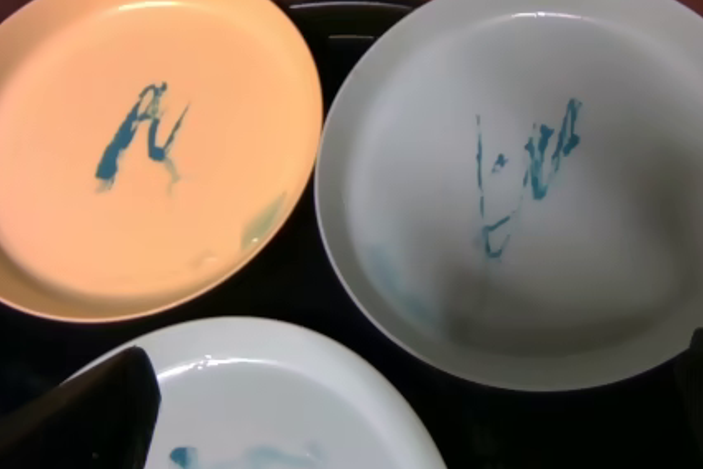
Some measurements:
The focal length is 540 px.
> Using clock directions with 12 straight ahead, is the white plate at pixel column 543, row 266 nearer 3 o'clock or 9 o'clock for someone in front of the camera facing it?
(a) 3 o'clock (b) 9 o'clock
(b)
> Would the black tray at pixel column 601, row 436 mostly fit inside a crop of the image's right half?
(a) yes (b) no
(a)
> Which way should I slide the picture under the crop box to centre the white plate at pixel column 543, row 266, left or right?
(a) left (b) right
(a)
